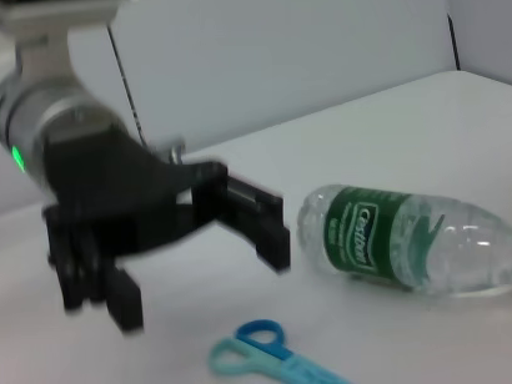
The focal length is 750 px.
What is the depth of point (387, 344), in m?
0.458
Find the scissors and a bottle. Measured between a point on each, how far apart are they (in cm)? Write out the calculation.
Scissors: pixel (270, 359), depth ~ 45.9 cm
Bottle: pixel (437, 246), depth ~ 47.2 cm
Difference in the image plane ~ 12.3 cm
Depth difference = 47.2 - 45.9 = 1.3 cm
Straight-line distance = sqrt(difference in the image plane**2 + depth difference**2) = sqrt(12.3**2 + 1.3**2) = 12.4 cm
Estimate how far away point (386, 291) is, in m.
0.514
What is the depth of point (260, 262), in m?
0.595
